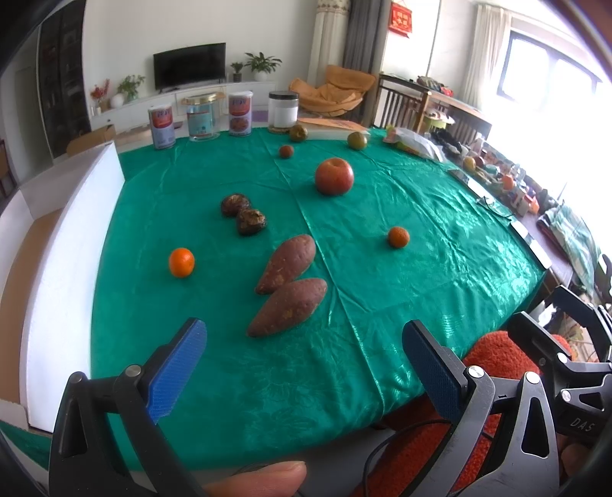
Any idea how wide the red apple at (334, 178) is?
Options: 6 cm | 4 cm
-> 6 cm
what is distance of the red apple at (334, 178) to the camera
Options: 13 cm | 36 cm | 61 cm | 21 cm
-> 36 cm
